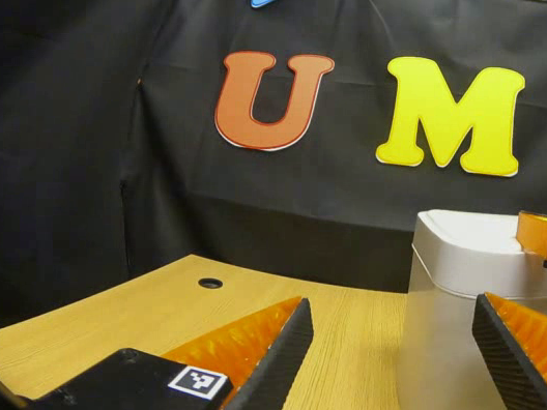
Operator: how far away is the point at <541, 291> from the camera in this shot
Robot: 18.4 centimeters
Operator: how far away is the point at <255, 354> from the camera in this shot
Robot: 11.1 centimeters
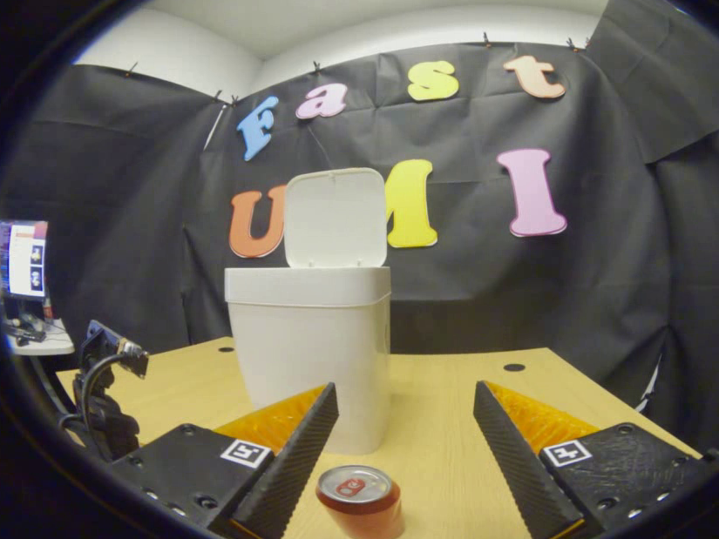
Operator: how far away is the point at <210, 373> from the camera in this shot
Robot: 63.1 centimeters
Operator: how far away is the point at <294, 452> from the camera in this shot
Robot: 8.4 centimeters
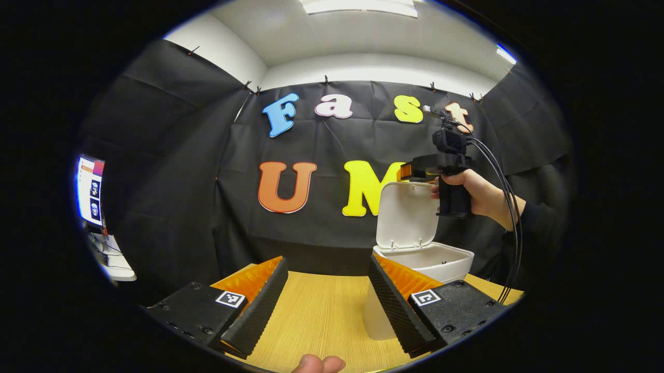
Operator: how far away is the point at <375, 151> from the camera in this shot
Robot: 79.8 centimeters
Operator: how far away is the point at <417, 192> from the camera in this shot
Robot: 39.8 centimeters
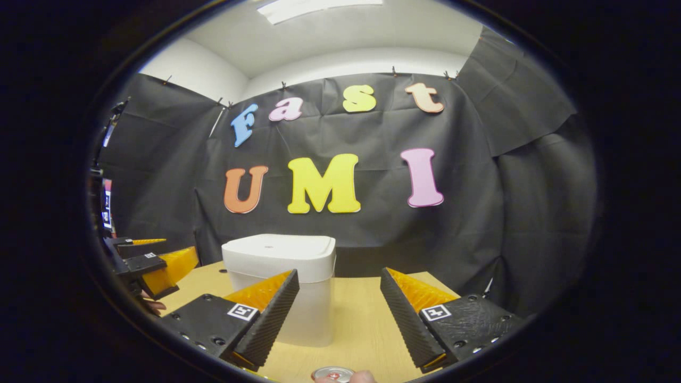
Operator: how far away is the point at <353, 305> from the camera in this shot
Robot: 48.2 centimeters
Operator: how far away is the point at <263, 175> from the camera in this shot
Robot: 86.2 centimeters
